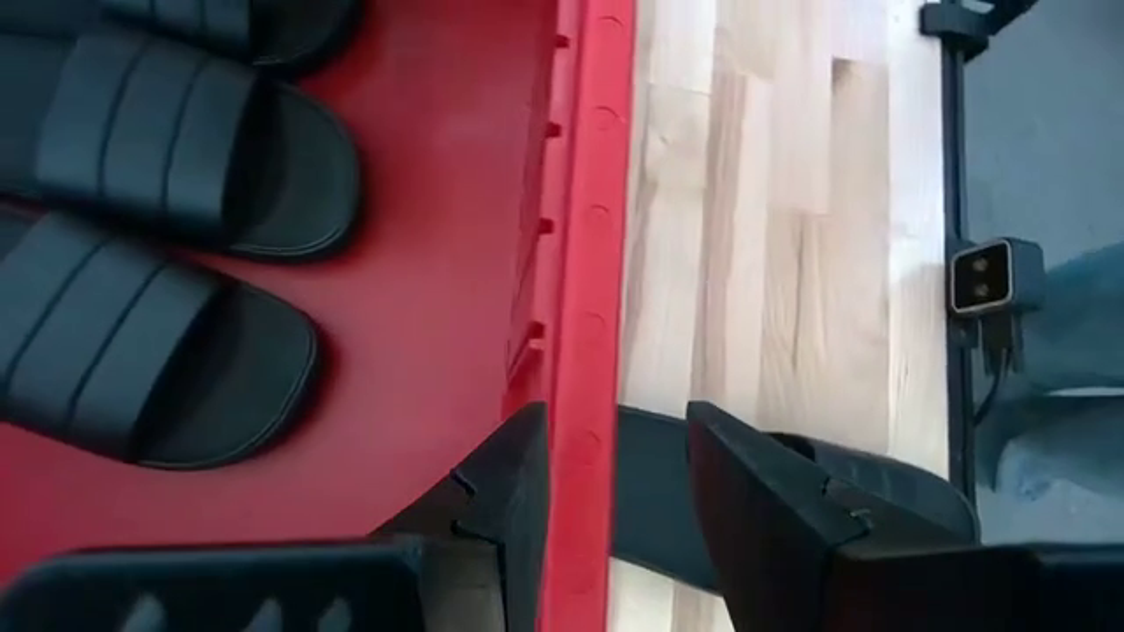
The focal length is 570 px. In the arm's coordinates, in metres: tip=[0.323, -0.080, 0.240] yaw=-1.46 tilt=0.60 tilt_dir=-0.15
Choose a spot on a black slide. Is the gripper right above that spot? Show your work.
Black slide: at (158, 357)
Where the gripper would land: (576, 430)
Error right in the image ≈ -0.179 m
Error up in the image ≈ 0.039 m
Image right, in the arm's axes = (cos(yaw), sin(yaw)) = (cos(-1.46), sin(-1.46)) = (0.111, -0.994)
Image up, in the arm's axes = (-sin(yaw), cos(yaw)) = (0.994, 0.111)
Move = error right × image right + error up × image up = -0.179 × (0.111, -0.994) + 0.039 × (0.994, 0.111) = (0.019, 0.182) m
New position = tip + move = (0.323, -0.080) + (0.019, 0.182) = (0.342, 0.102) m
Length of the move = √(0.019² + 0.182²) = 0.183 m
Lined up (within 0.02 m)? 0.183 ≥ 0.02, so no
